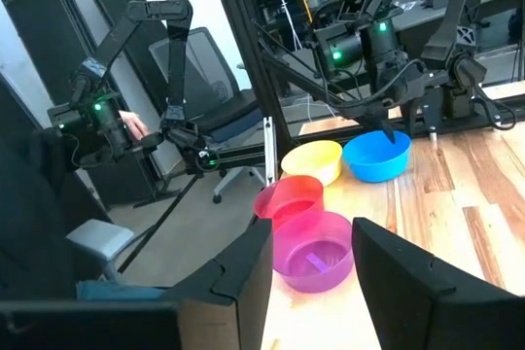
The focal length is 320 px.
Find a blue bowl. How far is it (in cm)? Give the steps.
Pixel: (374, 146)
Opposite edges: (342, 157), (408, 157)
Size in the image = 408 - 342 = 66 px
Actual size: about 11.4 cm
Distance = focal length * actual size / size in the image = 320 * 11.4 / 66 = 55.3 cm
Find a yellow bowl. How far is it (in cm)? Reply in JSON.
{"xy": [314, 159], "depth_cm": 63.8}
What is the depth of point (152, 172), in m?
2.948
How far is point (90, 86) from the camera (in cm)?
65.5
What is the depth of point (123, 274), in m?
2.113
